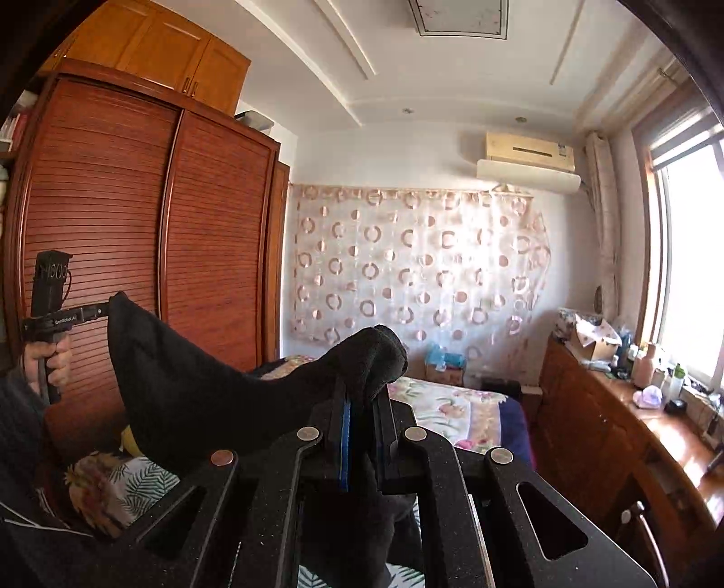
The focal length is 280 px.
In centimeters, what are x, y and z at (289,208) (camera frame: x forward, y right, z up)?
(246.7, -66.1, 93.0)

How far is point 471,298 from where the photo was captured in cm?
205.3

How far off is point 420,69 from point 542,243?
5.098ft

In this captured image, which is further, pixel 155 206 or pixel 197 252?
pixel 197 252

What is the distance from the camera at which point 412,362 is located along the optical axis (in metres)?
2.262

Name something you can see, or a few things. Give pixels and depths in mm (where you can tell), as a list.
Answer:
- black garment (181, 371): 167 mm
- wooden wardrobe (136, 226): 765 mm
- leaf-print cloth (131, 484)

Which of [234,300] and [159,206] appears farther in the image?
[234,300]

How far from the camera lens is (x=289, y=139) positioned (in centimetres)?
228.8

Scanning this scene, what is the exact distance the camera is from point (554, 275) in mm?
1813

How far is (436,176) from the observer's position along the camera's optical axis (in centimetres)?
203.1

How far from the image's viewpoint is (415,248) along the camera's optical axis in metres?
2.149

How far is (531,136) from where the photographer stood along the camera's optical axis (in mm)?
1748

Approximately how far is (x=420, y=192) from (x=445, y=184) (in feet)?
0.710

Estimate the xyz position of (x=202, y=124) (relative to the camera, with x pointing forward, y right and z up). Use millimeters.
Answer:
(892, -693, 808)

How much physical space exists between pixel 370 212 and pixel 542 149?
1.546m

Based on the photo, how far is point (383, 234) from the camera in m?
2.213

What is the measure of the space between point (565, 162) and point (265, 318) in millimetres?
2475

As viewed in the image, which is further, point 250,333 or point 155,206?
point 250,333
